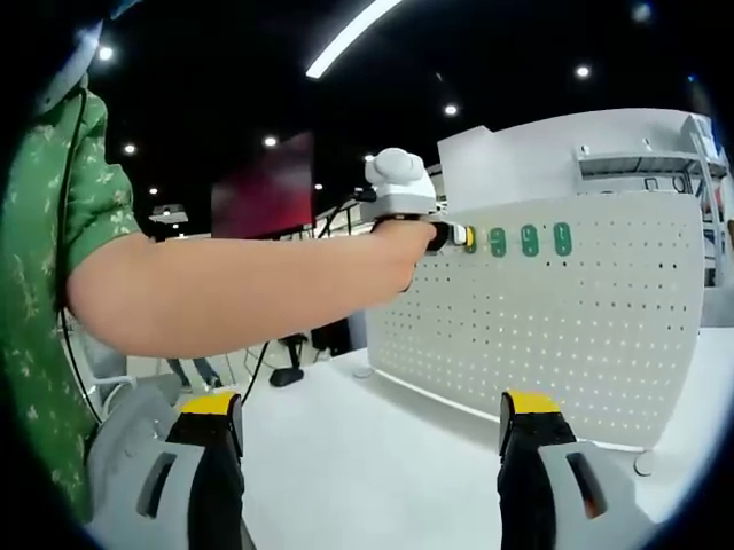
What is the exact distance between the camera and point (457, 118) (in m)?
2.531

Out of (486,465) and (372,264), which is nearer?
(372,264)

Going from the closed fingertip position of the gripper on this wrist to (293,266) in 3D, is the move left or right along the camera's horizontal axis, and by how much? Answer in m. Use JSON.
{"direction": "left", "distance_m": 0.066}

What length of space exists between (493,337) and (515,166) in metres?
2.685

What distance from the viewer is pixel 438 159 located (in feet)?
11.828

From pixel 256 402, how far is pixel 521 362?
0.553m

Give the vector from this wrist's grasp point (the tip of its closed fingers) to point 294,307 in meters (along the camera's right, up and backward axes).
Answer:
(-0.066, 0.038, -0.039)

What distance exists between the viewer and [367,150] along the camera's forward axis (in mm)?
3405

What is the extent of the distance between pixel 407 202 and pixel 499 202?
106.70 inches

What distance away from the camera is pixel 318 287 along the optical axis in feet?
0.572

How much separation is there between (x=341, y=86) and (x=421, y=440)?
9.715 ft

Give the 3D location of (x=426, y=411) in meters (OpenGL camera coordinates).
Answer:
(0.109, -0.254, -0.423)

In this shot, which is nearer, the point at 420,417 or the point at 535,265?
the point at 535,265

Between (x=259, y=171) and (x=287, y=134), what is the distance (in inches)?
102.15

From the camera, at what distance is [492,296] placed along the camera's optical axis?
13.66 inches

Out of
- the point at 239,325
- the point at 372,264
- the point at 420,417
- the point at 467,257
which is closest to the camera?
the point at 239,325

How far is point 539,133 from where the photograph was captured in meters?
1.803

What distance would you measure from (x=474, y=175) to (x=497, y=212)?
270.0 centimetres

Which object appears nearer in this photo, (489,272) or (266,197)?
(489,272)

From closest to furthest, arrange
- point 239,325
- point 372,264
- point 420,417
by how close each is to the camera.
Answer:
point 239,325 < point 372,264 < point 420,417

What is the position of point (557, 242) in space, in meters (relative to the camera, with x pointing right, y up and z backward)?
(0.251, 0.056, -0.251)

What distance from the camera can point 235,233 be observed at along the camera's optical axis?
860mm

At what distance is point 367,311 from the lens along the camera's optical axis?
24.69 inches

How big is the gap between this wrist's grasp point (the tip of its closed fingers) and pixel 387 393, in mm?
434

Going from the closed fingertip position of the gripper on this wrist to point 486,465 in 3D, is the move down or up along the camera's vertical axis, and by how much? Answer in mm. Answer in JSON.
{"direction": "down", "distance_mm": 210}

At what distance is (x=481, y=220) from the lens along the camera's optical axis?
1.128 ft

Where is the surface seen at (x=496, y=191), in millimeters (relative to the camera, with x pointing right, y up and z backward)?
(1435, 1056, -2373)
